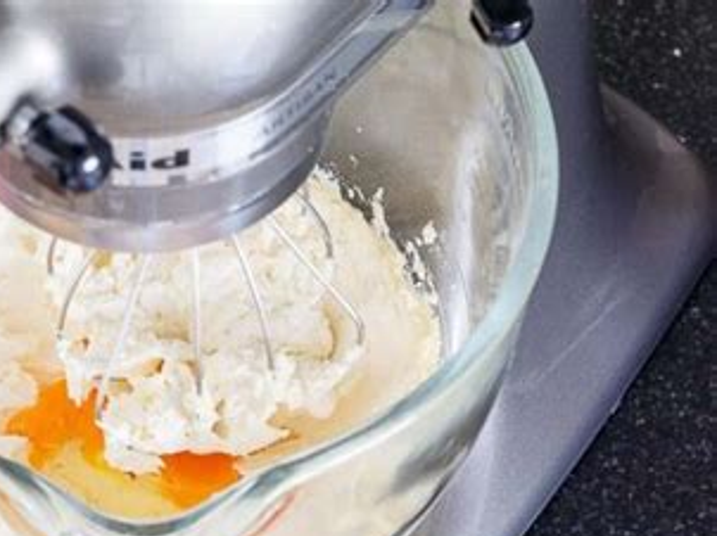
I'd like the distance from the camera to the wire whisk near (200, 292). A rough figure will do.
Somewhere near 0.91 m.
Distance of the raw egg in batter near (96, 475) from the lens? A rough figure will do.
The camera is 0.89 m from the raw egg in batter near (96, 475).
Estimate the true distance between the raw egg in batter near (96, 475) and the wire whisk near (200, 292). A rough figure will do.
Looks like 0.07 m.
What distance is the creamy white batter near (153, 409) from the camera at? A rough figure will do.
Maybe 0.89 m.
